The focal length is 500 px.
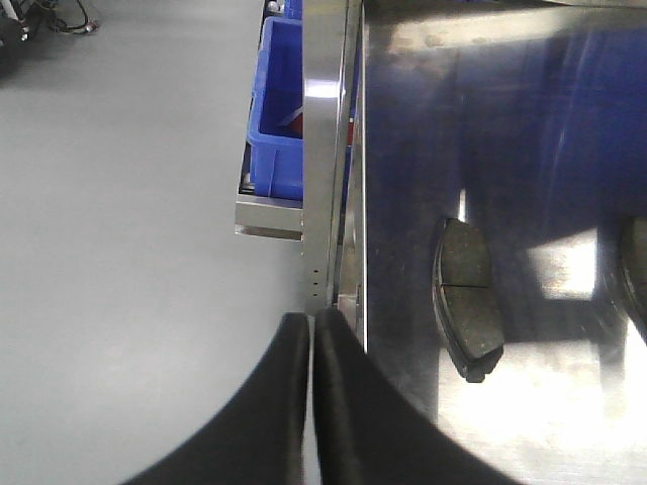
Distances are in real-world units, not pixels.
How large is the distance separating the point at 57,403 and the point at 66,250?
38.7 cm

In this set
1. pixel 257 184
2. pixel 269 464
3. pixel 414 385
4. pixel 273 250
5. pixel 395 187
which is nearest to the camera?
pixel 269 464

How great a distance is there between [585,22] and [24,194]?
136.1 cm

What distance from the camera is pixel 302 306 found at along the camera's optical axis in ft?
3.951

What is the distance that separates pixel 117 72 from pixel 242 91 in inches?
16.79

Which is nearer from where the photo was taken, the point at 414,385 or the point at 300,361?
the point at 300,361

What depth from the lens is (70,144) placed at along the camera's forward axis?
4.837 feet

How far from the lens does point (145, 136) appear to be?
1499 mm

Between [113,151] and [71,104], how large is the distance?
0.863ft

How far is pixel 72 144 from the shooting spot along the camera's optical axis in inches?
58.05

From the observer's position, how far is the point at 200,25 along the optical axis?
1823 millimetres

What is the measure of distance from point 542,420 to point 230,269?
1.009m

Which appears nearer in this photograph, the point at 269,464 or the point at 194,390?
the point at 269,464

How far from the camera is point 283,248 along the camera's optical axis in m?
1.275

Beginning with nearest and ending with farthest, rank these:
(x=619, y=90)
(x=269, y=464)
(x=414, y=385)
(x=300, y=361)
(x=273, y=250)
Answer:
(x=269, y=464), (x=300, y=361), (x=414, y=385), (x=619, y=90), (x=273, y=250)

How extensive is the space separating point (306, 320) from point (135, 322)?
3.700 feet

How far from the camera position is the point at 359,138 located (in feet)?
1.385

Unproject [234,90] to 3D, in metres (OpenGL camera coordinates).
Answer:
(-0.254, 0.427, -1.624)

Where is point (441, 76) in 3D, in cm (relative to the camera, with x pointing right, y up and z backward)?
(11.8, 13.4, -46.0)

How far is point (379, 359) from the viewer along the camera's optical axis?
0.981 feet

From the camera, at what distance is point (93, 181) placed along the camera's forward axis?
1.395m

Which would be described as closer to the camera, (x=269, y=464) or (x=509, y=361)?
(x=269, y=464)

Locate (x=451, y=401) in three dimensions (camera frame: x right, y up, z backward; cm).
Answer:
(7.9, -10.2, -28.5)
